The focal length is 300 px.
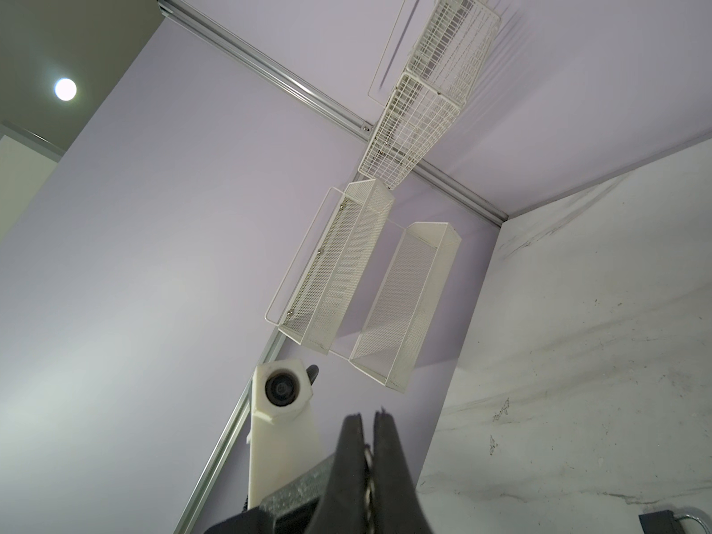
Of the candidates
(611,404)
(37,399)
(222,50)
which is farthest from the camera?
(222,50)

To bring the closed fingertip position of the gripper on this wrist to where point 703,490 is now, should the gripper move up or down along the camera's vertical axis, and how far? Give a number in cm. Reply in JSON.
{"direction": "down", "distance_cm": 14.0}

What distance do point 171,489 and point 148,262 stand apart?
1.334 feet

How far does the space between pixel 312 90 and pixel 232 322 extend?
52.9cm

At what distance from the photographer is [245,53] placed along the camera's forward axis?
68.7 cm

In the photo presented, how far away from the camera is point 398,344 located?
674 millimetres

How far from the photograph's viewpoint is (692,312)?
1.057 ft

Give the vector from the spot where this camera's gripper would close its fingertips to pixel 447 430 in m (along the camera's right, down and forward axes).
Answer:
(0.186, 0.268, 0.525)

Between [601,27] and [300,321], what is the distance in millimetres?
643

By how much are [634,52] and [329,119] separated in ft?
1.854

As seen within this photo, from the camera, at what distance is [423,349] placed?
0.723 m

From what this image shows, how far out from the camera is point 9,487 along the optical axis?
0.539 metres

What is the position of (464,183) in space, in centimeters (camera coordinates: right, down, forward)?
(28.4, -20.4, 76.5)

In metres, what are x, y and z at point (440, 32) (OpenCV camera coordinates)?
(0.122, -0.316, 0.418)

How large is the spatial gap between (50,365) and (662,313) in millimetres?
955

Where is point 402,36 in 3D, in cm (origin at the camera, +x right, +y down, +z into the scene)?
(7.9, -36.4, 49.2)

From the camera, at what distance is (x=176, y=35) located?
2.236 ft

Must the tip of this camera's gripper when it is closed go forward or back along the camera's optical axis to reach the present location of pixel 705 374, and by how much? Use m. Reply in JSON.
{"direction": "forward", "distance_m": 0.196}

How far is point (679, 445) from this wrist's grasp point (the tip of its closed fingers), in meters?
0.389

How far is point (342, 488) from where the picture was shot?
6.7 cm

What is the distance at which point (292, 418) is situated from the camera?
0.191 metres

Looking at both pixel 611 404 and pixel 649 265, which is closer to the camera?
pixel 611 404

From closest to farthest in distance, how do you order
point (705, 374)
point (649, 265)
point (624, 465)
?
point (705, 374) < point (624, 465) < point (649, 265)

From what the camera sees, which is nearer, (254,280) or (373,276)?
(254,280)

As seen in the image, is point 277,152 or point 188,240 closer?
point 188,240

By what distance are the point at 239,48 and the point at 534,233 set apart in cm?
77.0

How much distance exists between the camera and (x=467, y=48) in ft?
1.424
